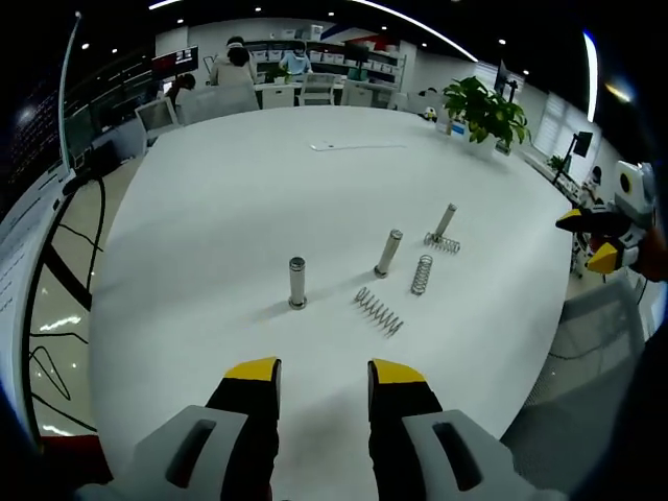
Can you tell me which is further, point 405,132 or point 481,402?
point 405,132

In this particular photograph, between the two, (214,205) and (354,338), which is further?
(214,205)

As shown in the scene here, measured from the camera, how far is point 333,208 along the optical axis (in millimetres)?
307

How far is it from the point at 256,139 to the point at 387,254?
19.50 inches

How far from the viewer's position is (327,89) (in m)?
2.311

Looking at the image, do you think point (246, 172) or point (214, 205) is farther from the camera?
point (246, 172)

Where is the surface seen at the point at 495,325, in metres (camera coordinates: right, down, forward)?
(0.196, 0.076, 0.199)

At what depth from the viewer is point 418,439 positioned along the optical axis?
0.149ft

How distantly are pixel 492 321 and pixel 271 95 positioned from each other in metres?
3.018

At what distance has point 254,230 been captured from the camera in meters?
0.264

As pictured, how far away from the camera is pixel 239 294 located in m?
0.203

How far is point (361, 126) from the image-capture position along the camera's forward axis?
657 millimetres

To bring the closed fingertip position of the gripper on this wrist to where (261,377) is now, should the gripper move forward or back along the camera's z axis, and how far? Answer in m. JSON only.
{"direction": "back", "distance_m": 0.030}

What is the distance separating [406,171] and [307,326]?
1.290ft

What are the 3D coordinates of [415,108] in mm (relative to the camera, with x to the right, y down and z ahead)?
(626, -1102, 1227)

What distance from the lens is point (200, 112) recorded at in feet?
2.454

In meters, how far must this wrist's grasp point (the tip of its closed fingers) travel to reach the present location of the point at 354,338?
0.073

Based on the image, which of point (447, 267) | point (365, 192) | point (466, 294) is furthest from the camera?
point (365, 192)

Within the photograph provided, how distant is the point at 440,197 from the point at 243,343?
39.8cm

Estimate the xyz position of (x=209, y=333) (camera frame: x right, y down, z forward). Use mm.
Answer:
(-109, 66, 172)

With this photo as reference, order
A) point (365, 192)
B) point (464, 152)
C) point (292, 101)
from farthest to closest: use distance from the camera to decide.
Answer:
point (292, 101), point (464, 152), point (365, 192)

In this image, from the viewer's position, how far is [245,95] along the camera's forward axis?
2.963ft

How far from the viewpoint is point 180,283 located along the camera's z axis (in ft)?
0.659

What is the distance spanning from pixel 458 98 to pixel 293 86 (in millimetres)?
2477

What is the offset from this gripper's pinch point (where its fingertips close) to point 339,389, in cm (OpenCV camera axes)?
(0.5, 4.4, 3.9)

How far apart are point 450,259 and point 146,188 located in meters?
0.568

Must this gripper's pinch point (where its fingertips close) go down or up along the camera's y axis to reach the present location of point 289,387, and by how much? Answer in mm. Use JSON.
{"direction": "down", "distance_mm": 42}
